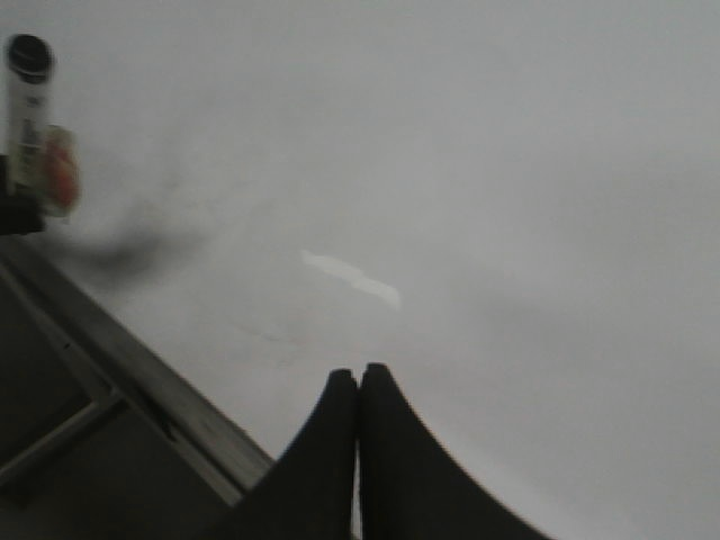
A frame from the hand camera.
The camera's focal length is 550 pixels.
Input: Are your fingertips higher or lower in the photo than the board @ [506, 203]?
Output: The fingertips are lower in the photo.
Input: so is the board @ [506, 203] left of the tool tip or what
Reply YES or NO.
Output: NO.
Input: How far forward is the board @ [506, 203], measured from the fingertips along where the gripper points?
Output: It's 114 millimeters.
